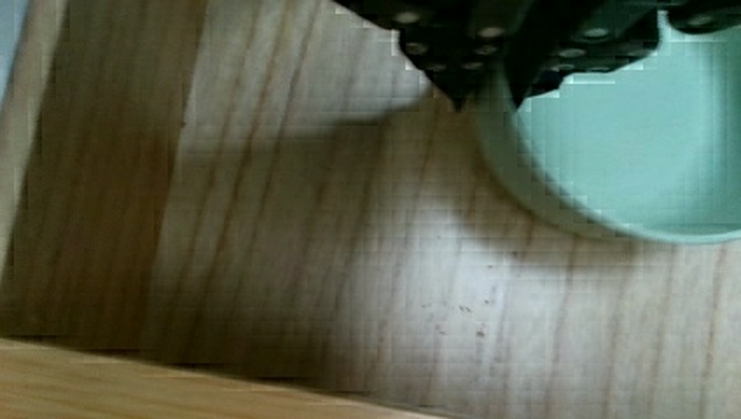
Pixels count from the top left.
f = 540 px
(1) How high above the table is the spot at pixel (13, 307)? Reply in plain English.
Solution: Its height is 3.2 inches.
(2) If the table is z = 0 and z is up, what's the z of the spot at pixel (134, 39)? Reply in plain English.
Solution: It's 2.0 inches up.
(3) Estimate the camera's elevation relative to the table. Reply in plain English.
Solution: It's 8.0 inches up.
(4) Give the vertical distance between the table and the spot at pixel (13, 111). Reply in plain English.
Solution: It's 3.5 inches up.
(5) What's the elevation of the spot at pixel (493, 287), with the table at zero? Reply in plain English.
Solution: Its height is 0.0 inches.
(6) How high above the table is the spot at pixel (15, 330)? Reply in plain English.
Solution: It's 3.0 inches up.
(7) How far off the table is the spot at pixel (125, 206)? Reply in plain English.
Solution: Its height is 1.3 inches.
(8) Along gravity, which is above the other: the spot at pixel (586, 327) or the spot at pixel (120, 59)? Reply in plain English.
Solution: The spot at pixel (120, 59) is higher.
